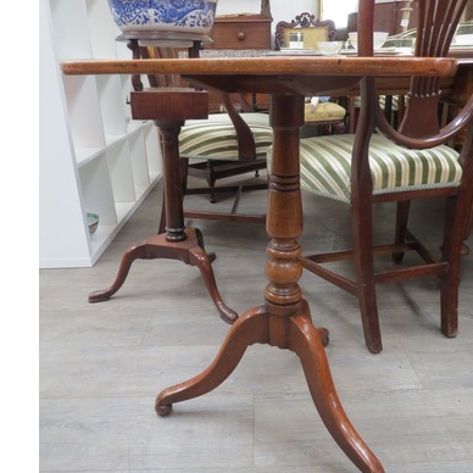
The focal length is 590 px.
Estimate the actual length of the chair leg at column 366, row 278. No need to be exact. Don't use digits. Thirty-four centimetres.
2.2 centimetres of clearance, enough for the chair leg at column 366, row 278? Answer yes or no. No.
